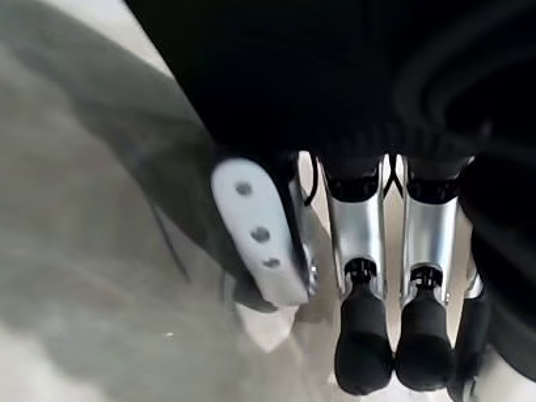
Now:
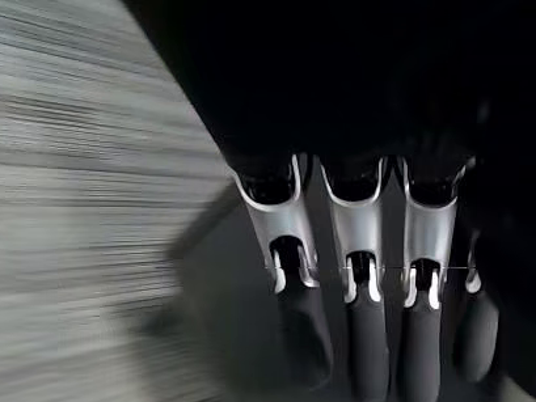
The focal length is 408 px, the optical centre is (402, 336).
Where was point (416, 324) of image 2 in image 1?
moved
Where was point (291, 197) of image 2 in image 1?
on the gripper
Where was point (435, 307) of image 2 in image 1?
moved
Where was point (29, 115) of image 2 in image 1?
out of view
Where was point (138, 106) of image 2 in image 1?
out of view
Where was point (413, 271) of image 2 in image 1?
moved
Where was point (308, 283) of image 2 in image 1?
moved
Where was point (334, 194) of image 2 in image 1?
on the gripper
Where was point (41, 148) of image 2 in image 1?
out of view
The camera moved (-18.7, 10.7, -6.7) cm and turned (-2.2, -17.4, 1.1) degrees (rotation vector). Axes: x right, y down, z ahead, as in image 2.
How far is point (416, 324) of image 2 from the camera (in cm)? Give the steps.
Same point in image 1: it moved, so can't triangulate
Depth by eye ≈ 13.9 cm
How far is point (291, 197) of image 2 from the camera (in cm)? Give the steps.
Same point in image 1: it moves with the camera, so can't triangulate
Depth by eye ≈ 11.2 cm
